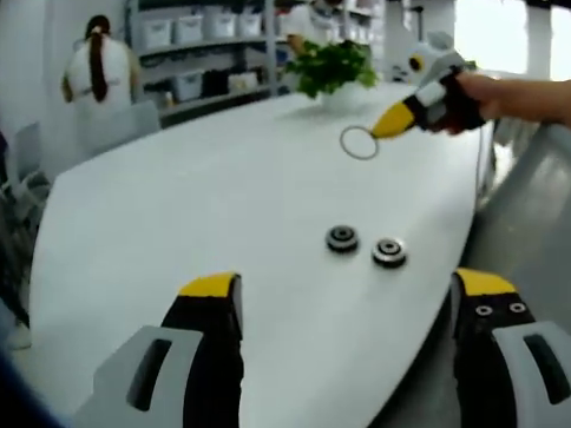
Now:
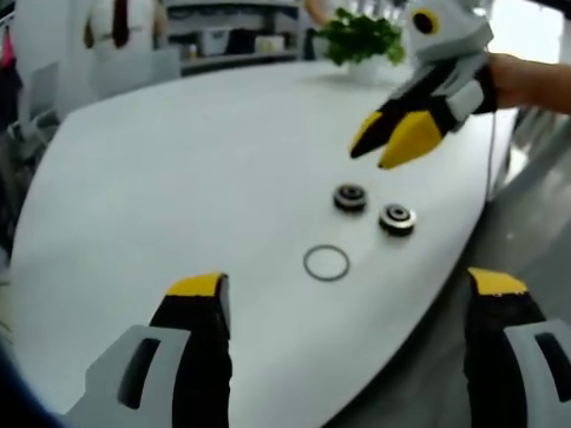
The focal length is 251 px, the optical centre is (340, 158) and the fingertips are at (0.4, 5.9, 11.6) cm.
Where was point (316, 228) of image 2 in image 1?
[314, 268]
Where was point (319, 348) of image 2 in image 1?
[333, 376]
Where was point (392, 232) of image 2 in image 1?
[385, 266]
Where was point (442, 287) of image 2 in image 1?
[441, 305]
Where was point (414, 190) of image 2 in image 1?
[402, 218]
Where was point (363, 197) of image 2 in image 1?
[354, 236]
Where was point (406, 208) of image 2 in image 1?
[396, 241]
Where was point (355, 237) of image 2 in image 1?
[351, 275]
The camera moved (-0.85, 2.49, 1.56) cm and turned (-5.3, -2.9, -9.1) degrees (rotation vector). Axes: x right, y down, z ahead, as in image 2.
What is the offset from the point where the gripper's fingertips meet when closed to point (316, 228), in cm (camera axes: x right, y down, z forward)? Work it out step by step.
Same point in image 1: (314, 268)
Lens distortion: too large to triangulate
Depth by eye: about 27.1 cm
Right of the camera: about -2.6 cm
Down from the camera: about 7.8 cm
From the fingertips = (right, down, depth) - fingertips = (-2.6, 7.8, 27.1) - (0.4, 5.9, 11.6) = (-3.0, 1.9, 15.5) cm
Between the fingers? no
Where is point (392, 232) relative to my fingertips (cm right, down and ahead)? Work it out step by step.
Same point in image 1: (385, 266)
Lens distortion: too large to triangulate
Depth by eye: about 26.5 cm
Right of the camera: about 5.7 cm
Down from the camera: about 8.2 cm
From the fingertips = (right, down, depth) - fingertips = (5.7, 8.2, 26.5) - (0.4, 5.9, 11.6) = (5.3, 2.3, 14.9) cm
Between the fingers? no
